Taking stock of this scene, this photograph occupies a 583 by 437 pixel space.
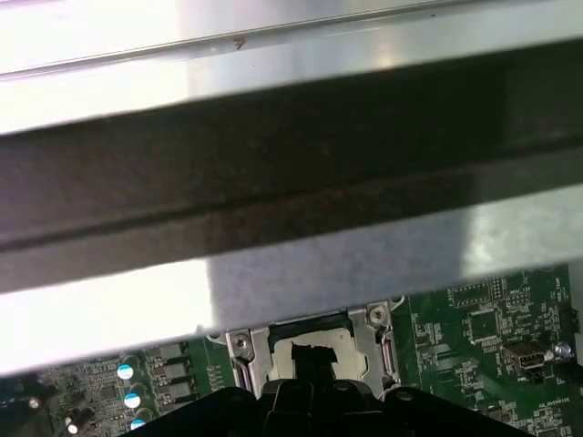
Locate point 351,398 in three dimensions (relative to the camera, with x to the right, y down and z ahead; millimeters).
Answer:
(18, 52, 108)

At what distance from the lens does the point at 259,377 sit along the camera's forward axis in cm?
18.2

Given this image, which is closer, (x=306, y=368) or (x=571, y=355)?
(x=306, y=368)

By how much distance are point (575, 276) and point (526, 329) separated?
39mm

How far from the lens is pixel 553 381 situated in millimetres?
201

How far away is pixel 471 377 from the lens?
0.20 metres

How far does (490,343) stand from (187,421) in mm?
171

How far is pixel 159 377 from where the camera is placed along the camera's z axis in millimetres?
185

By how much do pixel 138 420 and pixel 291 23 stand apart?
218 mm

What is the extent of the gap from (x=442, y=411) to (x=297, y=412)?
0.134ft

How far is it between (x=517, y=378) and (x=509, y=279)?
2.26 inches

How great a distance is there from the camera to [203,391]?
18.7 centimetres

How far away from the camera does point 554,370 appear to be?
0.20m

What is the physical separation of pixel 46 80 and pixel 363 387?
19.8 cm

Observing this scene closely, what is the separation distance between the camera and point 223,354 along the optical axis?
0.609 feet

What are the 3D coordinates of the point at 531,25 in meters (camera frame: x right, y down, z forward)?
(0.117, -0.096, 0.173)

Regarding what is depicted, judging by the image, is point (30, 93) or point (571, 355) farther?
point (571, 355)

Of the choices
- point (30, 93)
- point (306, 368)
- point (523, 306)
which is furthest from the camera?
point (523, 306)

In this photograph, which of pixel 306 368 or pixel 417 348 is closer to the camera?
pixel 306 368

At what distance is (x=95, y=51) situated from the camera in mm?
178

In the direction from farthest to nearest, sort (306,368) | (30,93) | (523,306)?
1. (523,306)
2. (30,93)
3. (306,368)

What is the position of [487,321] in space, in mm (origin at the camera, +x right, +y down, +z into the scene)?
(107, 53, 194)

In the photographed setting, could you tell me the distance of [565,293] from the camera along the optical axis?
19.6cm
